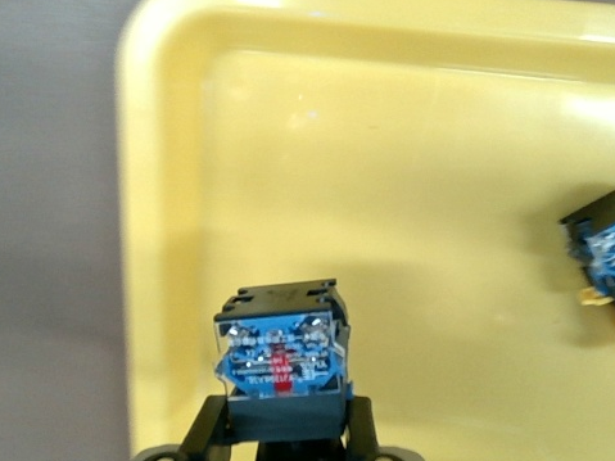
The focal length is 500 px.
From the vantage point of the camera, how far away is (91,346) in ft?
0.800

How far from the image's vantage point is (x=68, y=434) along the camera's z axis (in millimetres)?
257

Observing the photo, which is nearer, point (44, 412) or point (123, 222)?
point (123, 222)

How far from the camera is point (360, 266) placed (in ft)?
0.747

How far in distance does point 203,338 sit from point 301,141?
0.340 ft

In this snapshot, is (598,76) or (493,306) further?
(493,306)

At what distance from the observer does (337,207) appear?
221mm

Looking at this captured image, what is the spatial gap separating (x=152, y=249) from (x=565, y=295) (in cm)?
18.8

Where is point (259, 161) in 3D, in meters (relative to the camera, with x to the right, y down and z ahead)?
(-0.020, -0.030, 0.217)

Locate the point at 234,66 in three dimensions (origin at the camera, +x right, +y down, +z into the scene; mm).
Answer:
(-30, -67, 206)

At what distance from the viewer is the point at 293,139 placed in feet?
0.701

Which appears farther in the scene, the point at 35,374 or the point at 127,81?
the point at 35,374

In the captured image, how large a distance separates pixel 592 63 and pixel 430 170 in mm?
74

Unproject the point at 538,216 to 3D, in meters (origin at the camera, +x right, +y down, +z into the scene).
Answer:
(0.104, -0.006, 0.220)

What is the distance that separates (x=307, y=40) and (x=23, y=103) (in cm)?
12.4

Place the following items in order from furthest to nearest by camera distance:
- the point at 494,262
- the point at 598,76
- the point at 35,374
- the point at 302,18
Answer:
1. the point at 35,374
2. the point at 494,262
3. the point at 598,76
4. the point at 302,18

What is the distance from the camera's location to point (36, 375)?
0.249 meters

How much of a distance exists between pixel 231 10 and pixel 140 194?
0.075m

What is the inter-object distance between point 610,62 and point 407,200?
0.313 feet

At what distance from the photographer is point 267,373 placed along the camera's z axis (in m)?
0.138

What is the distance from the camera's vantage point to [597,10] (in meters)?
0.177

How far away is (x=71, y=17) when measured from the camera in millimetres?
205

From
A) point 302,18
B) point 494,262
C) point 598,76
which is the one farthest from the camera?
point 494,262
